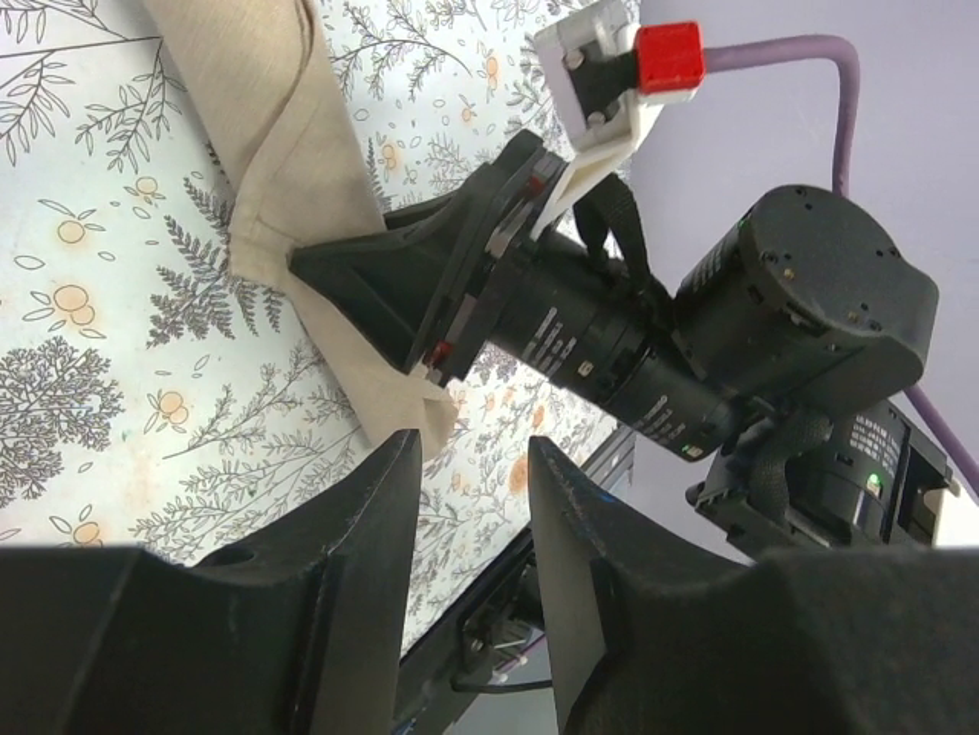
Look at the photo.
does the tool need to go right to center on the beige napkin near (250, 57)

no

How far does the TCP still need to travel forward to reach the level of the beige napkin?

6.0 inches more.

